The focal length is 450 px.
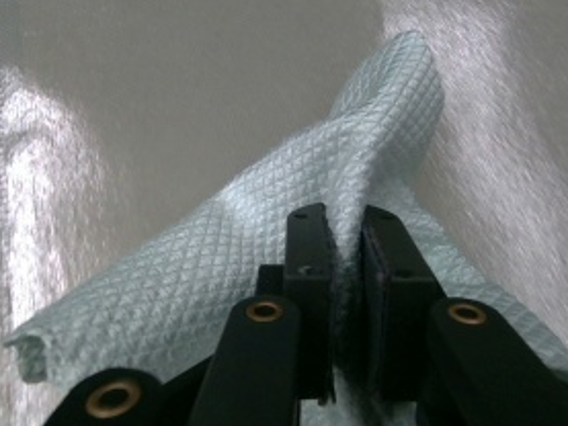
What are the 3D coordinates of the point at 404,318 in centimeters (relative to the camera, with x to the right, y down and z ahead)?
(2.1, 1.8, 7.8)

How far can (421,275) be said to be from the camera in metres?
0.078

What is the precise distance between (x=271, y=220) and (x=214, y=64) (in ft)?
0.489

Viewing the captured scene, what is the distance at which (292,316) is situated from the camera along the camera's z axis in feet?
0.236

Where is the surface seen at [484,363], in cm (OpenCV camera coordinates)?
(2.7, 2.1, 6.0)

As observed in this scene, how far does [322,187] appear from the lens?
0.134 meters

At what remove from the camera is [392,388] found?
78mm

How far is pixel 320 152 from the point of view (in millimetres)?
139

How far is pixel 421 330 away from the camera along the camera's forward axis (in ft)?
0.256

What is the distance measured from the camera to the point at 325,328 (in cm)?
7.9

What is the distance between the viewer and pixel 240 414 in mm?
53

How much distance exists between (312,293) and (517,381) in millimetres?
34

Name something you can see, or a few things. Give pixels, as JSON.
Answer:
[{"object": "cloth", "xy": [271, 259]}]

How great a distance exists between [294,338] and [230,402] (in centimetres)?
1.5
